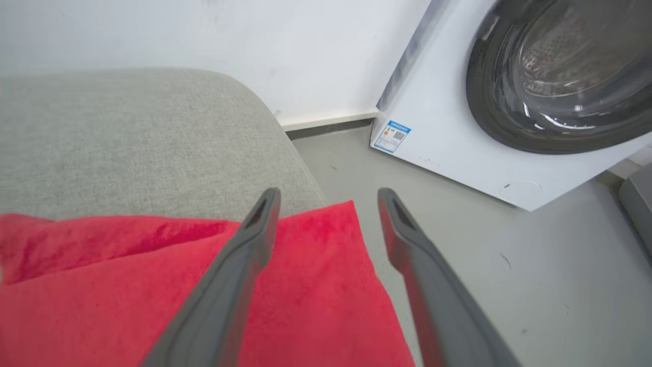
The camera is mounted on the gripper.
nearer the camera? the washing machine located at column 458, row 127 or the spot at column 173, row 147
The spot at column 173, row 147 sits closer.
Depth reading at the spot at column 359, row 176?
It's about 73.8cm away.
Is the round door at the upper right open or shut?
It looks shut.
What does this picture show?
A robot or hand-held gripper is over a red cloth lying on a grey fabric surface, with a white front-loading washing machine on a grey floor nearby.
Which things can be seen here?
A red cloth, a grey fabric surface, a washing machine, a white wall, a grey floor and two gripper fingers.
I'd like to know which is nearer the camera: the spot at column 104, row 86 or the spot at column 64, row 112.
I'd say the spot at column 64, row 112.
